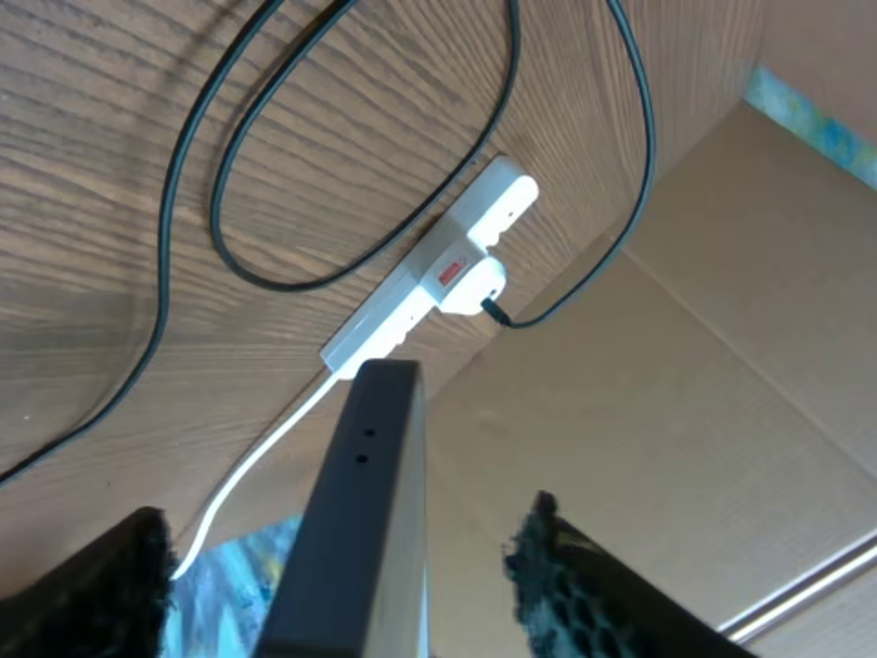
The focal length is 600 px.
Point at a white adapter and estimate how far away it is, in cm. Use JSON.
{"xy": [450, 275], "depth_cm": 40.3}
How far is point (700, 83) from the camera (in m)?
0.552
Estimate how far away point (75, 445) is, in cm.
34.9
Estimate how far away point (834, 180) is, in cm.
63.2
